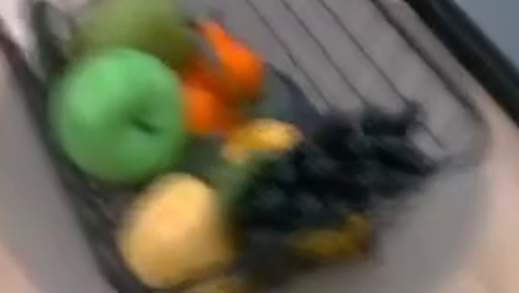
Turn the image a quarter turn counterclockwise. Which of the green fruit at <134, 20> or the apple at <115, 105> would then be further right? the apple
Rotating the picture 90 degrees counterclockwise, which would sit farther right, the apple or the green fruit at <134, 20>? the apple
